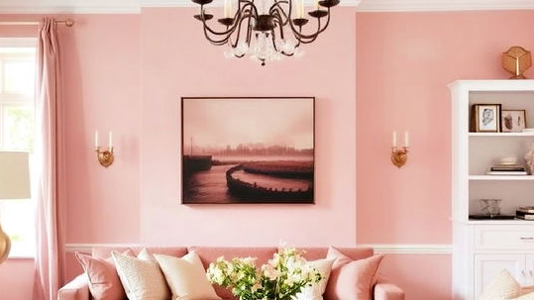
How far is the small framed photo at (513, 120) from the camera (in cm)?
591.8
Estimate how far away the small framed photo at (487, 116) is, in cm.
583.2
